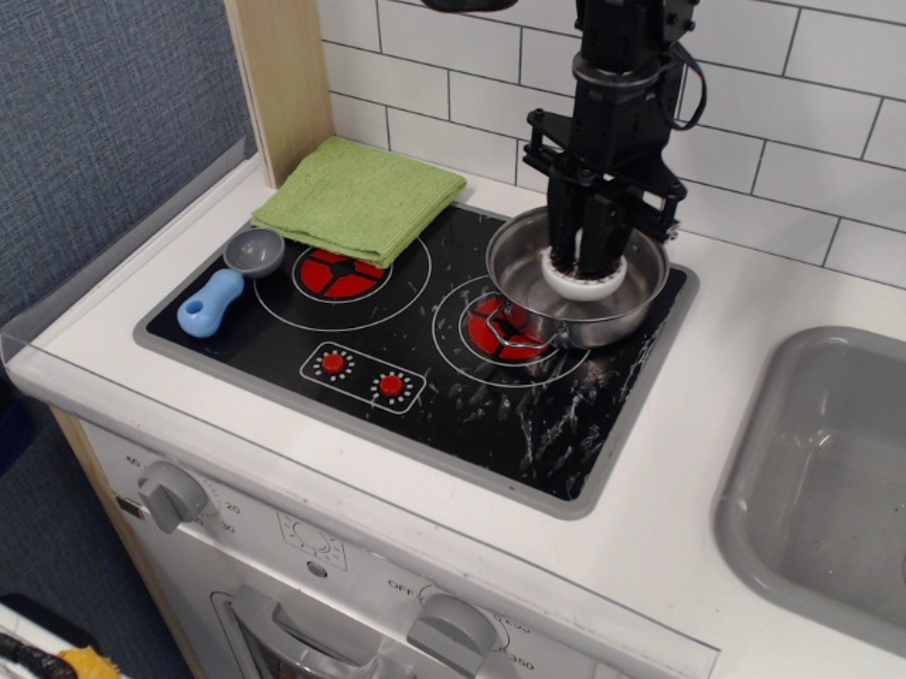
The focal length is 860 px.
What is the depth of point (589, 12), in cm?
38.0
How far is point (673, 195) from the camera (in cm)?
39.8
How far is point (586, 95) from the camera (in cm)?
40.6
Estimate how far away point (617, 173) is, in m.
0.413
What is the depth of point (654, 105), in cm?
41.2
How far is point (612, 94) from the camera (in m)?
0.393
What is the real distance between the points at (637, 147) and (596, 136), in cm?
2.4
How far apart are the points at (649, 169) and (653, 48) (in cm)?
5.7
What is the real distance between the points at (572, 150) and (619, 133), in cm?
3.0
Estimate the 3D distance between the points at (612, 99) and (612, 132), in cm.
1.6
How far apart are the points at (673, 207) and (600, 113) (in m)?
0.056
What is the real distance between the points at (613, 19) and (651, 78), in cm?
3.3
